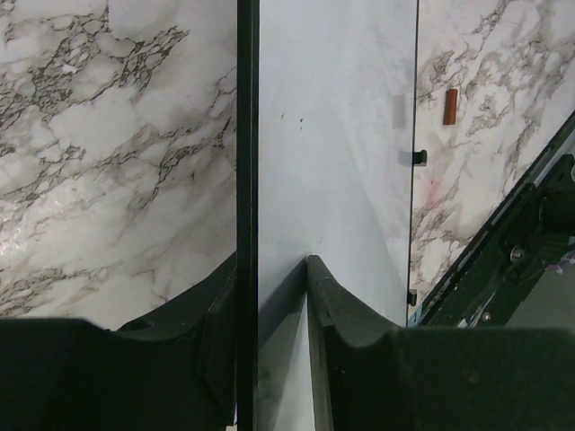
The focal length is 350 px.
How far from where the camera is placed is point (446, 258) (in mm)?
437

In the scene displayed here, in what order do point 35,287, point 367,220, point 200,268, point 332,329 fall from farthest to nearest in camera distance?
point 200,268 → point 35,287 → point 367,220 → point 332,329

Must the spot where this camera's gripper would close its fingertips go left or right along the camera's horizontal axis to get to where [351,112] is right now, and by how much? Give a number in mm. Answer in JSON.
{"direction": "right", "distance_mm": 37}

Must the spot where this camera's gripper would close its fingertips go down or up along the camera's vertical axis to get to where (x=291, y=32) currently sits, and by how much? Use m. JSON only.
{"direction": "up", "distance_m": 0.084}

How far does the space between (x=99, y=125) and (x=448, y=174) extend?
0.374 m

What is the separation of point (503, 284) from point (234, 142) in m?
0.428

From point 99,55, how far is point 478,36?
0.423 meters

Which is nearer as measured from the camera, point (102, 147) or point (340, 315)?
point (340, 315)

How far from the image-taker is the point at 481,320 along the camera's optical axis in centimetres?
47.6

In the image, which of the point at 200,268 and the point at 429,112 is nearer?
the point at 200,268

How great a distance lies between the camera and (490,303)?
48.3 centimetres

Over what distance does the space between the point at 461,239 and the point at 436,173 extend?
0.316ft

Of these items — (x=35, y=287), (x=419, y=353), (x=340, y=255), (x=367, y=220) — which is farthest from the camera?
(x=35, y=287)

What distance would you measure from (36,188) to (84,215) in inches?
1.38

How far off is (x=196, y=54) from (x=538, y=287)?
570 mm

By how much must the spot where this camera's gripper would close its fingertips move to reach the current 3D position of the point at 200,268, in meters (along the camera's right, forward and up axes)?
(-0.070, 0.152, -0.023)

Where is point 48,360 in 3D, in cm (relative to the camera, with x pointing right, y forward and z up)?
(-2.2, 3.2, -1.3)

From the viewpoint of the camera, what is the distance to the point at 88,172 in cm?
25.7

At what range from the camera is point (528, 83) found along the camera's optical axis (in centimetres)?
48.1

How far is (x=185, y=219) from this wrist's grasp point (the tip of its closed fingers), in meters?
0.164

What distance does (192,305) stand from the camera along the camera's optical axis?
0.089 m

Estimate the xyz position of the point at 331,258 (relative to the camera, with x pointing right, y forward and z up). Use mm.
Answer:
(19, 166, -18)

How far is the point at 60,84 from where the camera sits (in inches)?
9.61

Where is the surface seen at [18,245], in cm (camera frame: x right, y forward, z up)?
(-18.9, 24.2, -1.8)

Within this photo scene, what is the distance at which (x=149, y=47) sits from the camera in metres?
0.267

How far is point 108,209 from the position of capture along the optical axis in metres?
0.265

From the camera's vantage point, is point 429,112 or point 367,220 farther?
point 429,112
